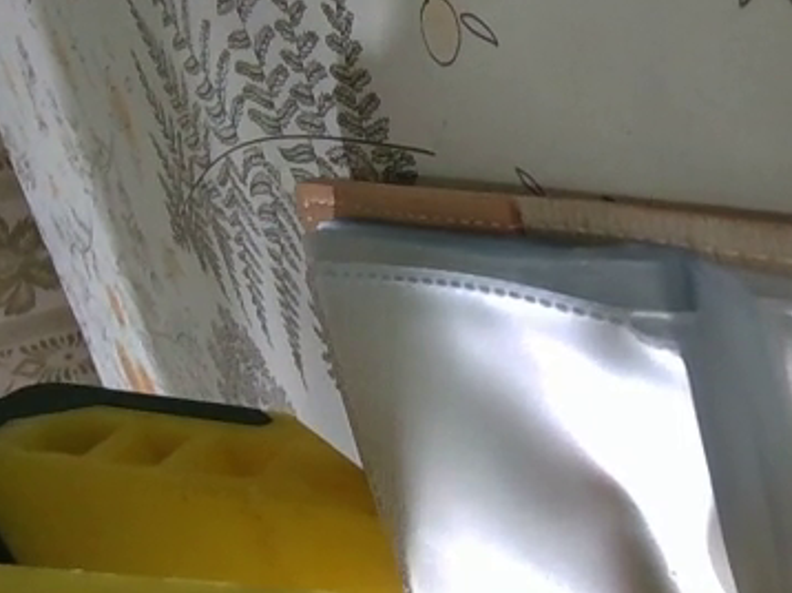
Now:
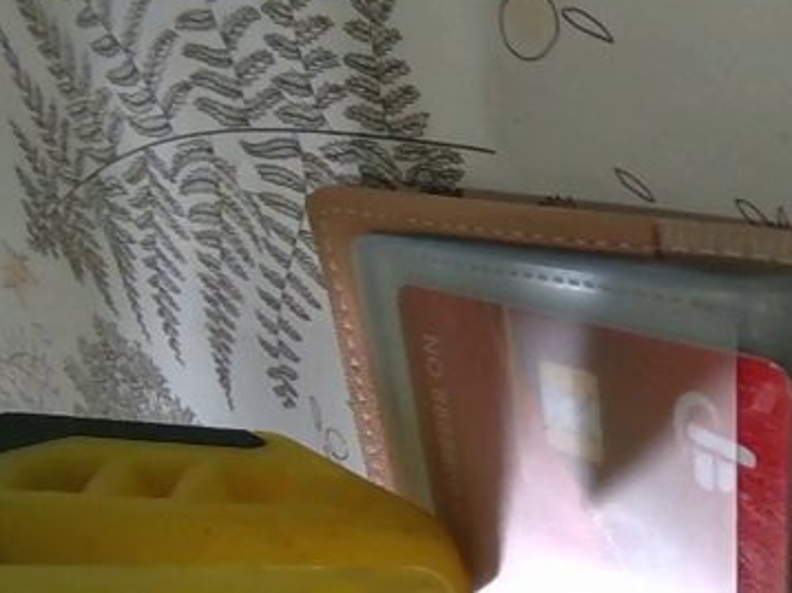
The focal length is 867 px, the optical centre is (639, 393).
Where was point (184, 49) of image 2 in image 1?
[236, 66]
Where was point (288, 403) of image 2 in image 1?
[337, 386]
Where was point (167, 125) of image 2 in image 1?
[234, 134]
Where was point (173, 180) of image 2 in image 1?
[245, 183]
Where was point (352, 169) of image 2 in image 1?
[347, 171]
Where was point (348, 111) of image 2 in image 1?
[338, 118]
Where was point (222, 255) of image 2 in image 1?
[281, 250]
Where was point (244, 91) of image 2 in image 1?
[274, 102]
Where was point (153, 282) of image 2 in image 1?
[246, 273]
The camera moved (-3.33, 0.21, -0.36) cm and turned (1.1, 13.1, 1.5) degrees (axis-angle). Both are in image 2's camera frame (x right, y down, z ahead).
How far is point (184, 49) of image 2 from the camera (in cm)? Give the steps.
Match in image 1: (236, 66)
Lens distortion: small
With the camera's turn undone = (236, 66) rotated by (-1.1, -13.1, -1.5) degrees = (-45, 52)
Disparity in x = -45 - 184 = -229 px
Pixels from centre = -45 - 639 = -684 px
Depth = (focal length · move right - pixels from centre · move ahead) / disparity = (867 · (-3.33) - (-684) · (-0.36)) / (-229) = (-2887.11 - 246.24) / (-229) = -3133.35 / (-229) = 13.7 cm
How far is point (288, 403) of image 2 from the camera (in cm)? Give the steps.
Match in image 1: (337, 386)
Lens distortion: small
With the camera's turn undone = (337, 386) rotated by (-1.1, -13.1, -1.5) degrees = (91, 415)
Disparity in x = 91 - 288 = -197 px
Pixels from centre = 91 - 639 = -548 px
Depth = (focal length · move right - pixels from centre · move ahead) / disparity = (867 · (-3.33) - (-548) · (-0.36)) / (-197) = (-2887.11 - 197.28) / (-197) = -3084.39 / (-197) = 15.7 cm
